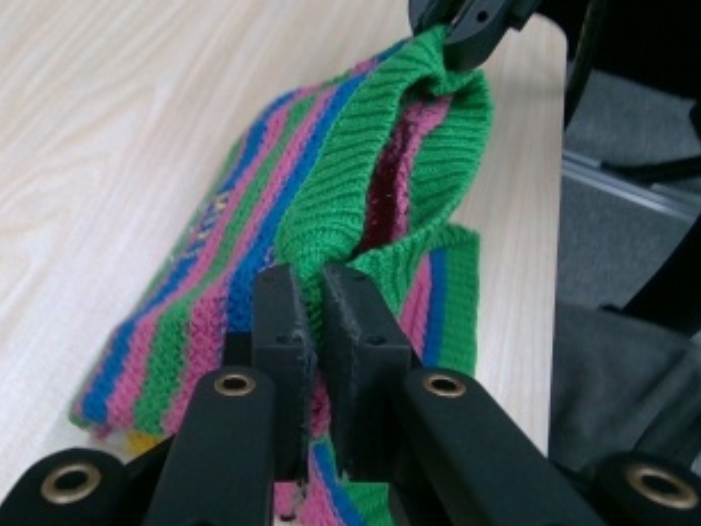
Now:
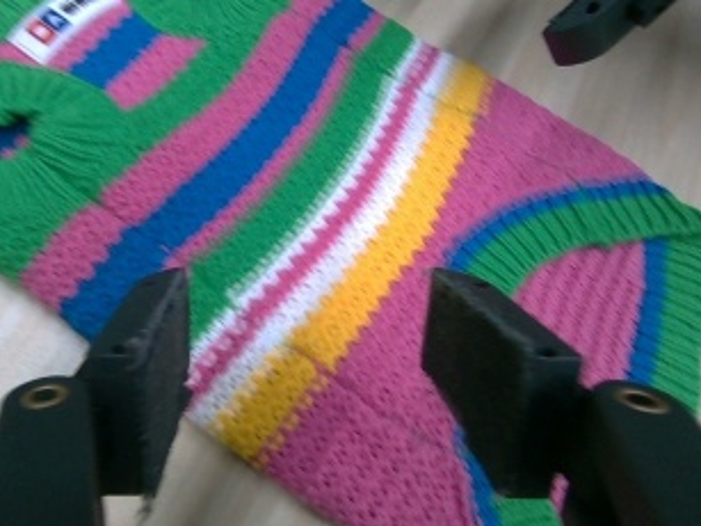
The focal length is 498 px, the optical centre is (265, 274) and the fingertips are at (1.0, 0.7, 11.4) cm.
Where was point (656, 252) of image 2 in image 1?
[438, 259]
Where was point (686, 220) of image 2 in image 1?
[454, 234]
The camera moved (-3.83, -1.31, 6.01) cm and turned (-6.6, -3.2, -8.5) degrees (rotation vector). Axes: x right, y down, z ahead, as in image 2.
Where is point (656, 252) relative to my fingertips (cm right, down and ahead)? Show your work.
Match in image 1: (438, 259)
Lens distortion: small
With the camera's turn undone = (438, 259) rotated by (6.6, 3.2, 8.5) degrees = (476, 229)
Disparity in x = 476 - 656 = -180 px
Pixels from centre = 476 - 265 = 211 px
Depth = (focal length * move right - pixels from centre * move ahead) / disparity = (498 * (-3.83) - 211 * 6.01) / (-180) = (-1907.34 - 1268.11) / (-180) = -3175.45 / (-180) = 17.6 cm
Right of the camera: about 14.0 cm
Down from the camera: about -0.8 cm
Offset = (right, down, depth) - fingertips = (14.0, -0.8, 17.6) - (1.0, 0.7, 11.4) = (13.0, -1.5, 6.2) cm
Is that point where the fingertips would close? no
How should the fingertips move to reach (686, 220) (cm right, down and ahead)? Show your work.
Match in image 1: (454, 234)
Lens distortion: small
With the camera's turn undone = (454, 234) rotated by (6.6, 3.2, 8.5) degrees = (498, 206)
Disparity in x = 498 - 686 = -188 px
Pixels from centre = 498 - 265 = 233 px
Depth = (focal length * move right - pixels from centre * move ahead) / disparity = (498 * (-3.83) - 233 * 6.01) / (-188) = (-1907.34 - 1400.33) / (-188) = -3307.67 / (-188) = 17.6 cm
Right of the camera: about 15.1 cm
Down from the camera: about -1.9 cm
Offset = (right, down, depth) - fingertips = (15.1, -1.9, 17.6) - (1.0, 0.7, 11.4) = (14.1, -2.6, 6.2) cm
Is that point where the fingertips would close? no
